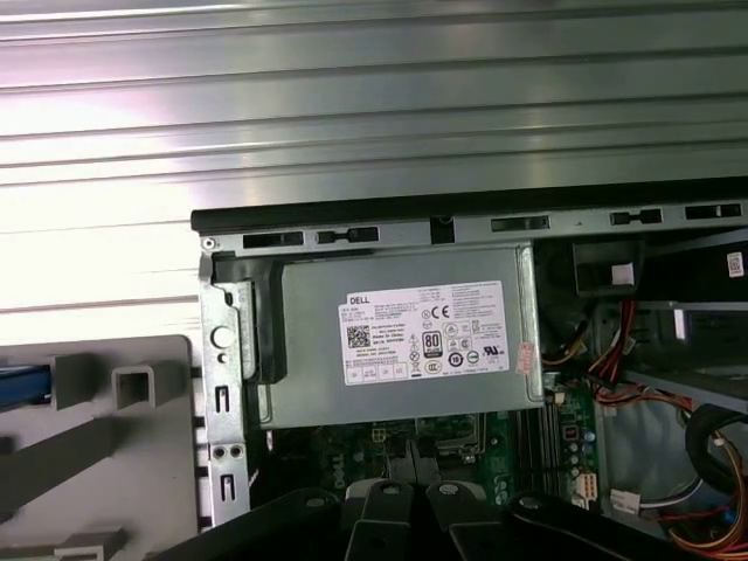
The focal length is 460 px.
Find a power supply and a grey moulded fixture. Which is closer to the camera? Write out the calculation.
Power supply: at (397, 339), depth: about 21.5 cm
Grey moulded fixture: at (118, 469), depth: about 35.7 cm
Comparison: 21.5 < 35.7
Closer: power supply
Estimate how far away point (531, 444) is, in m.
0.351
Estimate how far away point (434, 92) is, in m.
0.382
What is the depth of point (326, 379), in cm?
21.4
